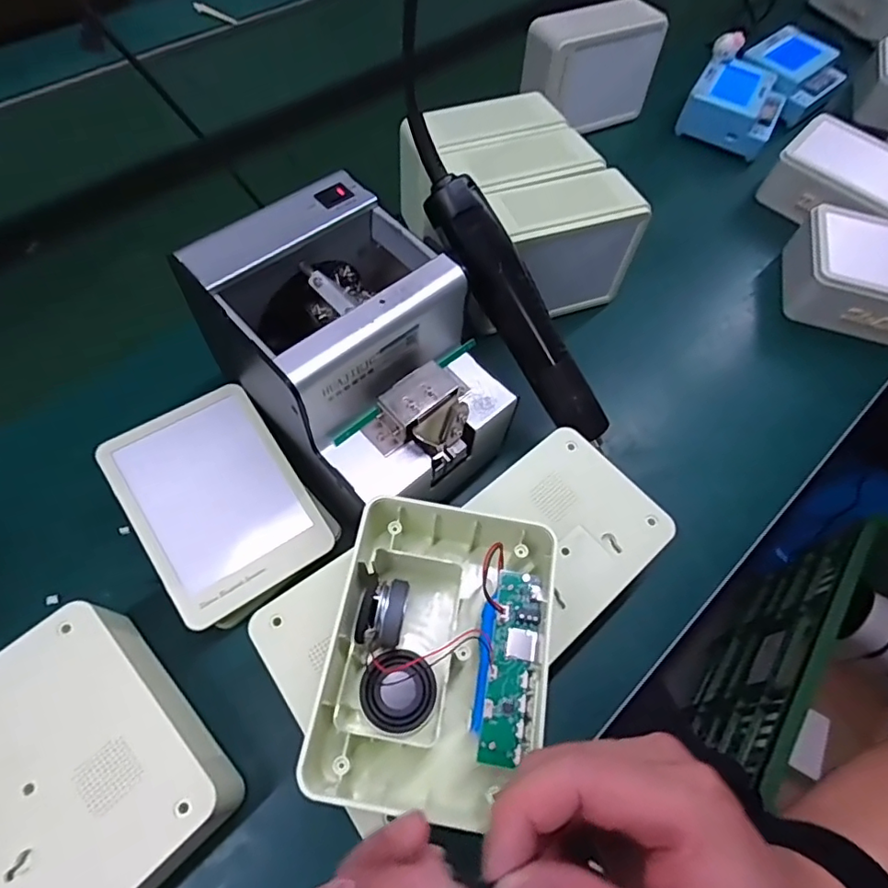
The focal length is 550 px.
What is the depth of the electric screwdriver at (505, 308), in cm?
36.9
